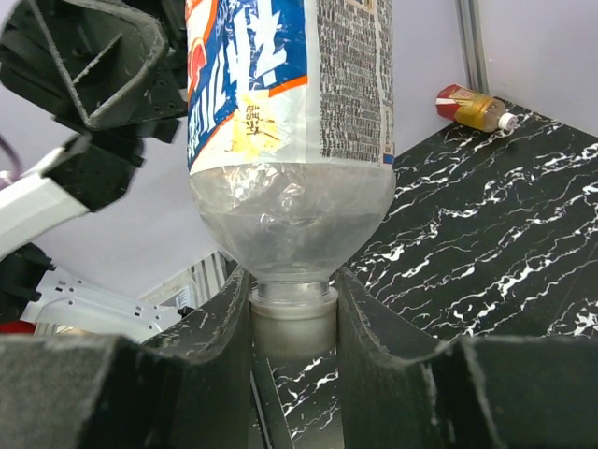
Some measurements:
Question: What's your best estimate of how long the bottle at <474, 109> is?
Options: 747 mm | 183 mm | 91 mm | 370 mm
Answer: 183 mm

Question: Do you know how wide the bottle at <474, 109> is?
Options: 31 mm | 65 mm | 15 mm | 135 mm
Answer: 65 mm

